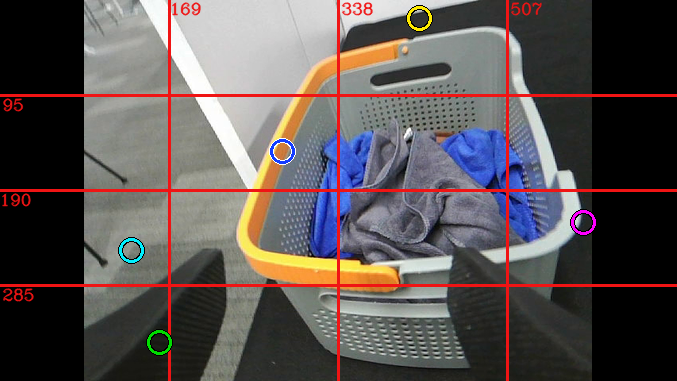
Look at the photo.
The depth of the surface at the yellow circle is 100.8 cm.
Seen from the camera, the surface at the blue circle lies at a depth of 43.6 cm.
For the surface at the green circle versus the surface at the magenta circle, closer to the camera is the surface at the green circle.
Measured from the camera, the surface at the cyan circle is 165.2 cm away.
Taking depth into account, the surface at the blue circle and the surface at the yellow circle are 73.3 cm apart.
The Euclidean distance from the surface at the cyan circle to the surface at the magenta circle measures 167.3 cm.
